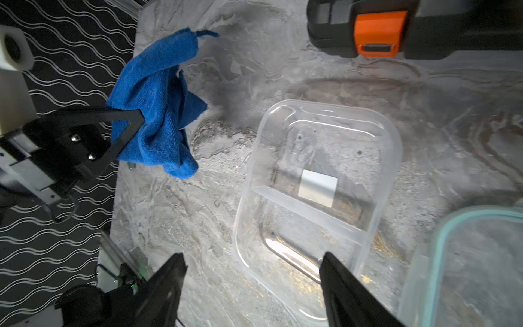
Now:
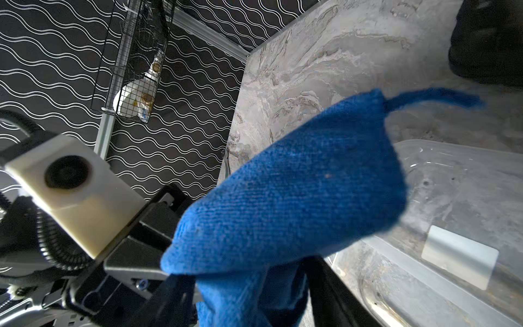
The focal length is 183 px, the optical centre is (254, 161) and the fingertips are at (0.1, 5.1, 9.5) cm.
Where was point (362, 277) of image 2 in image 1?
[261, 224]
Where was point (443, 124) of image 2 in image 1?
[309, 89]
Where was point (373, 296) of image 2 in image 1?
[269, 236]
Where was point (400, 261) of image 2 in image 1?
[285, 202]
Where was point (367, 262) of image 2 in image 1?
[264, 210]
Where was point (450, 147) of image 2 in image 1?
[311, 104]
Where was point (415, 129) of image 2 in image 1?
[292, 93]
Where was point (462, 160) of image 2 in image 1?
[319, 116]
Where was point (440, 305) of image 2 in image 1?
[308, 226]
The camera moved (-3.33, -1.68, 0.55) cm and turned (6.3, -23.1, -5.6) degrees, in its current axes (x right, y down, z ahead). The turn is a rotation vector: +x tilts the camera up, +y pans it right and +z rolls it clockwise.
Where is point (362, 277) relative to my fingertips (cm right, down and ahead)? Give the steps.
In image 1: (261, 224)
Lens distortion: small
Corrected for the turn = (261, 224) rotated by (-6.3, 23.1, 5.6) degrees = (334, 260)
Shift in x = 334 - 362 = -28 px
Pixels from centre = 334 - 254 = 80 px
Depth = (focal length * move right - pixels from centre * move ahead) / shift = (183 * (-3.33) - 80 * 0.55) / (-28) = (-609.39 - 44) / (-28) = -653.39 / (-28) = 23.3 cm
Right of the camera: about 13.8 cm
Down from the camera: about 13.9 cm
From the fingertips = (right, down, depth) - fingertips = (13.8, 13.9, 23.3) - (0.1, 5.1, 9.5) = (13.7, 8.8, 13.8) cm
Between the fingers? no
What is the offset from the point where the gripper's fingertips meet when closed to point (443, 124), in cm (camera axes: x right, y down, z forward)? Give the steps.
In image 1: (309, 89)
Lens distortion: small
Corrected for the turn = (309, 89) rotated by (-6.3, 23.1, 5.6) degrees = (410, 108)
Shift in x = 410 - 443 = -33 px
Pixels from centre = 410 - 254 = 156 px
Depth = (focal length * move right - pixels from centre * move ahead) / shift = (183 * (-3.33) - 156 * 0.55) / (-33) = (-609.39 - 85.8) / (-33) = -695.19 / (-33) = 21.1 cm
Right of the camera: about 21.9 cm
Down from the camera: about -3.9 cm
From the fingertips = (right, down, depth) - fingertips = (21.9, -3.9, 21.1) - (0.1, 5.1, 9.5) = (21.8, -9.0, 11.6) cm
Between the fingers? no
